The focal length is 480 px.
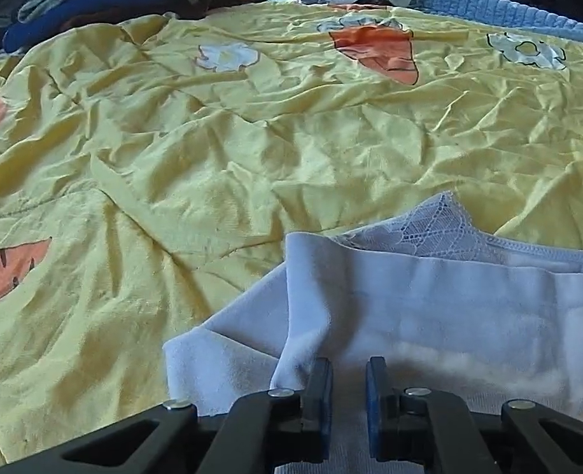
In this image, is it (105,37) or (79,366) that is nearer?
(79,366)

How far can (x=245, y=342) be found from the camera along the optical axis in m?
0.177

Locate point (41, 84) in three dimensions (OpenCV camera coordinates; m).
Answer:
(-0.228, -0.137, 0.372)

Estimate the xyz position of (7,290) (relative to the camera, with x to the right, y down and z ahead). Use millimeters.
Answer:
(-145, 25, 210)

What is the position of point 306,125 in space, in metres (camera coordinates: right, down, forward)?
(0.009, -0.074, 0.313)

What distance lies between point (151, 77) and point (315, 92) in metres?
0.148

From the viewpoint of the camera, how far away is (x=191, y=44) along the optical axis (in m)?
0.442

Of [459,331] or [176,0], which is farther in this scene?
[176,0]

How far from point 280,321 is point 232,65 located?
0.944 feet

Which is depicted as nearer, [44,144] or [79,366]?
[79,366]

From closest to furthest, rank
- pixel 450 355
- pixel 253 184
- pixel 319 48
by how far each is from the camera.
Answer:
pixel 450 355 → pixel 253 184 → pixel 319 48

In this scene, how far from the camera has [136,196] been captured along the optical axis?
0.252 meters

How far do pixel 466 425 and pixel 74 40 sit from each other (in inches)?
18.69

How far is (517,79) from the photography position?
386 mm

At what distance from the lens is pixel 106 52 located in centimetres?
42.4

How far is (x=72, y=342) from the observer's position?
0.184 metres

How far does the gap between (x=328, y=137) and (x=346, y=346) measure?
0.173 meters

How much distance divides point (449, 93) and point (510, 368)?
255 millimetres

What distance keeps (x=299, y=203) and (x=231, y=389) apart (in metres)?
0.113

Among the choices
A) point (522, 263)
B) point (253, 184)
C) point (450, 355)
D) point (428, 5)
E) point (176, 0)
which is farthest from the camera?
point (428, 5)

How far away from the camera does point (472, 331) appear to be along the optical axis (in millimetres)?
176

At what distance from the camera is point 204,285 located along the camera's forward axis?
20.8 cm

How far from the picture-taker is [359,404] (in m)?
0.139
